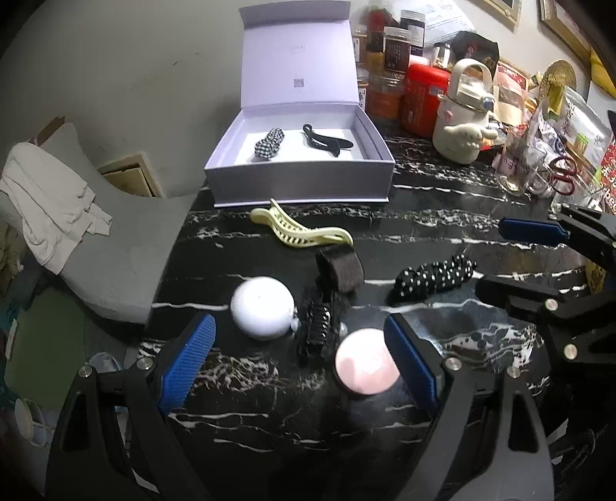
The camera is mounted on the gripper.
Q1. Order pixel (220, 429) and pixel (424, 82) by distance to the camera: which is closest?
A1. Pixel (220, 429).

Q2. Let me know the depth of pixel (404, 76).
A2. 362 millimeters.

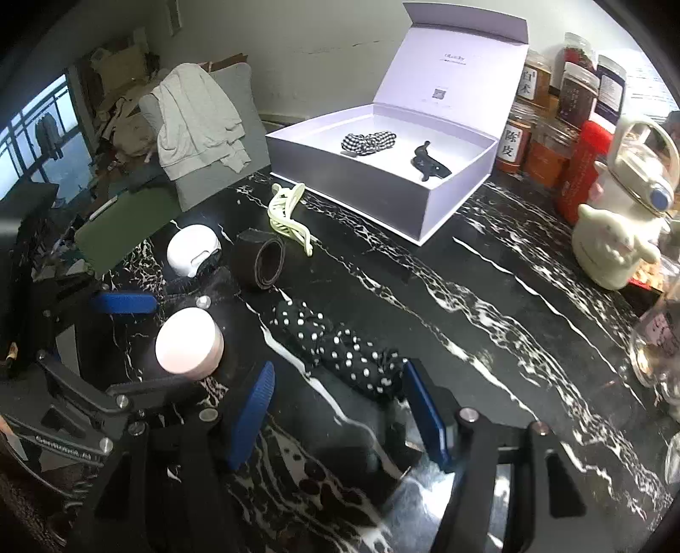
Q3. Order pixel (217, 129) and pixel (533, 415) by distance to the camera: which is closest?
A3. Pixel (533, 415).

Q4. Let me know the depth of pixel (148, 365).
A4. 163 millimeters.

